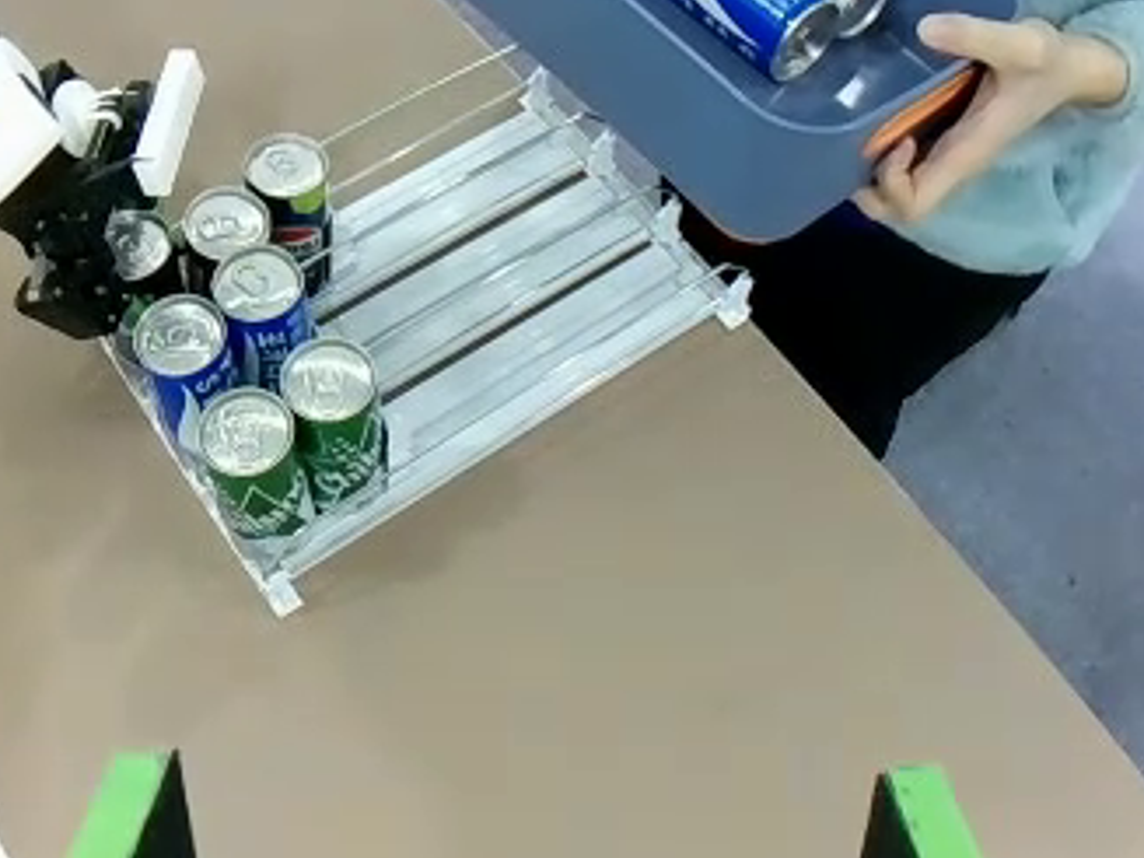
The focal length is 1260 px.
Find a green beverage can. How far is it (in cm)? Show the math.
Location: (334, 393)
Opposite edges: (296, 431), (380, 408)
Size in the image = √((380 - 296)² + (431 - 408)²) = 87 px
Real size ≈ 4.7 cm
Depth = focal length × real size / size in the image = 1260 × 4.7 / 87 = 68.1 cm
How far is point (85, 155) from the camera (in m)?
0.586
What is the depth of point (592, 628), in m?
0.756
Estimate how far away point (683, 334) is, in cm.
84.7
